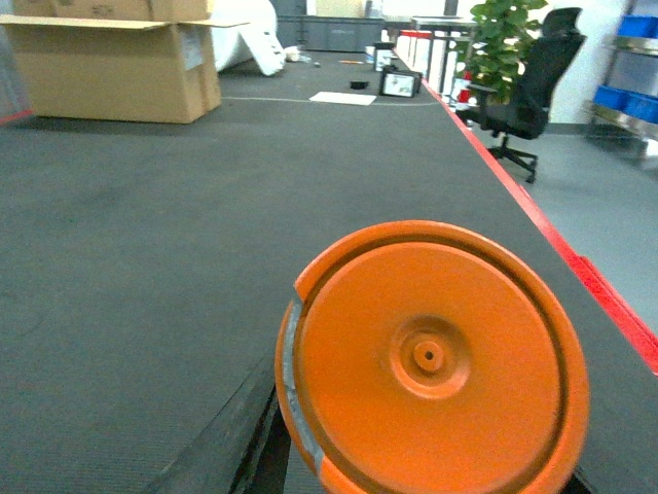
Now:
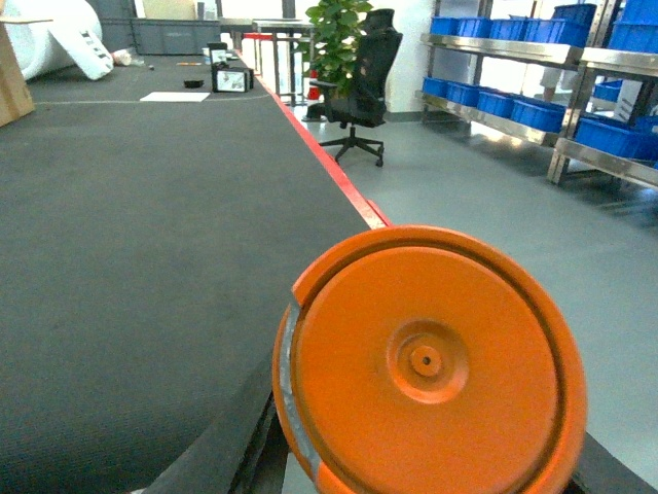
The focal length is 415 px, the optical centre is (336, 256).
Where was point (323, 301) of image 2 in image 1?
moved
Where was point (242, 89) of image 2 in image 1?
[409, 93]
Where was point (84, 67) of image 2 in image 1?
[262, 64]
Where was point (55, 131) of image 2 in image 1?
[237, 127]
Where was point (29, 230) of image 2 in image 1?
[220, 235]
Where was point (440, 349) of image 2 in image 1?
moved
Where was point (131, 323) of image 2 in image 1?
hidden
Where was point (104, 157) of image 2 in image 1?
[281, 160]
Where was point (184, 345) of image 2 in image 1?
hidden
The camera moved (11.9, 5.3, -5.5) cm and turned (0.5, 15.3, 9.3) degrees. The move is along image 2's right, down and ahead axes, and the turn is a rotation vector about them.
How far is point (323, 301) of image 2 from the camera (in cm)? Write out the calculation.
Same point in image 1: it moved, so can't triangulate
Estimated depth: about 6.7 cm
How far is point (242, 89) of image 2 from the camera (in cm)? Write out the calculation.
Same point in image 1: (409, 93)
Lens distortion: small
Corrected for the turn = (409, 93) rotated by (-0.5, -15.3, -9.3) degrees = (271, 97)
Disparity in x = 271 - 242 = 29 px
Pixels from centre = 271 - 336 = -65 px
Depth = (focal length * move right - pixels from centre * move ahead) / disparity = (415 * 11.9 - (-65) * (-5.5)) / 29 = (4938.5 - 357.5) / 29 = 4581 / 29 = 158.0 cm
